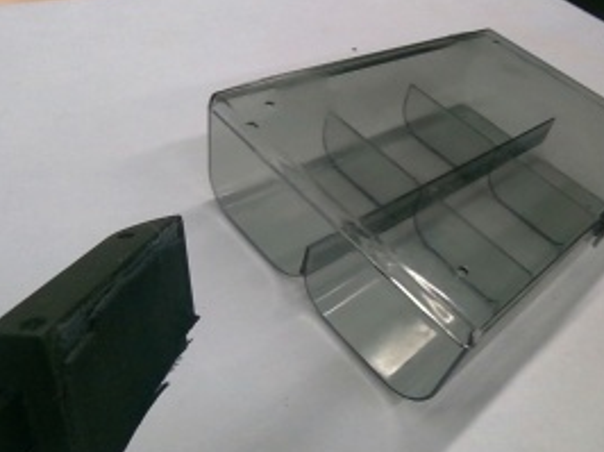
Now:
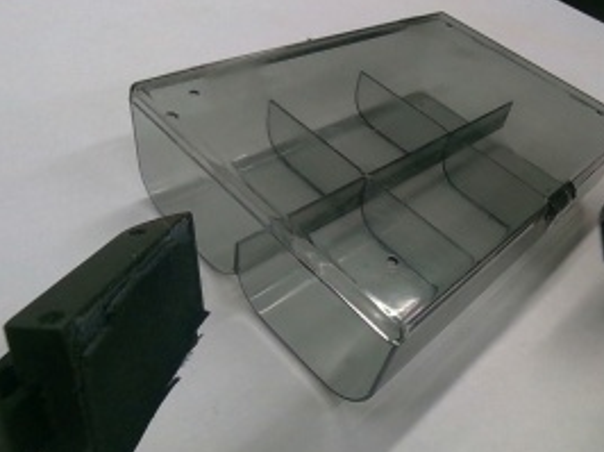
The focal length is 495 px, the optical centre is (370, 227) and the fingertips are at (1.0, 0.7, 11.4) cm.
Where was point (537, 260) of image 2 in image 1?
[579, 273]
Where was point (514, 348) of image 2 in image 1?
[560, 356]
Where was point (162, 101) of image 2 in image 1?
[241, 111]
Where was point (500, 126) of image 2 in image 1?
[542, 140]
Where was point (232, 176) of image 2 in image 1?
[306, 181]
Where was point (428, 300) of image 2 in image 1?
[495, 308]
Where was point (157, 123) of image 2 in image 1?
[237, 132]
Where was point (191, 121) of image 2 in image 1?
[267, 130]
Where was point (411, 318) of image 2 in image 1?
[483, 323]
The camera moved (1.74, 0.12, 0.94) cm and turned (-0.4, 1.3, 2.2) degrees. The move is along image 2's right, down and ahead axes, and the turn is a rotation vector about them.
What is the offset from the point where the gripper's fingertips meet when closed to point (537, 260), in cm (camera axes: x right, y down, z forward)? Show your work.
Match in image 1: (579, 273)
Lens distortion: small
With the camera's turn undone = (579, 273) rotated by (0.4, -1.3, -2.2) degrees = (567, 261)
Disparity in x = 567 - 537 = 30 px
Pixels from centre = 567 - 370 = 197 px
Depth = (focal length * move right - pixels from centre * move ahead) / disparity = (495 * 1.74 - 197 * 0.94) / 30 = (861.3 - 185.18) / 30 = 676.12 / 30 = 22.5 cm
Right of the camera = (x - centre x) * depth / focal length = (537 - 370) * 22.5 / 495 = 7.6 cm
Down from the camera = (y - centre y) * depth / focal length = (260 - 227) * 22.5 / 495 = 1.5 cm
From the fingertips = (right, down, depth) - fingertips = (7.6, 1.5, 22.5) - (1.0, 0.7, 11.4) = (6.6, 0.8, 11.1) cm
If I closed now, would that point be between the fingertips? no
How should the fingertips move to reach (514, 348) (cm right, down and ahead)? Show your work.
Match in image 1: (560, 356)
Lens distortion: small
With the camera's turn undone = (560, 356) rotated by (0.4, -1.3, -2.2) degrees = (552, 344)
Disparity in x = 552 - 514 = 38 px
Pixels from centre = 552 - 370 = 182 px
Depth = (focal length * move right - pixels from centre * move ahead) / disparity = (495 * 1.74 - 182 * 0.94) / 38 = (861.3 - 171.08) / 38 = 690.22 / 38 = 18.2 cm
Right of the camera = (x - centre x) * depth / focal length = (514 - 370) * 18.2 / 495 = 5.3 cm
Down from the camera = (y - centre y) * depth / focal length = (348 - 227) * 18.2 / 495 = 4.4 cm
From the fingertips = (right, down, depth) - fingertips = (5.3, 4.4, 18.2) - (1.0, 0.7, 11.4) = (4.3, 3.7, 6.8) cm
If I closed now, would that point be between the fingertips? no
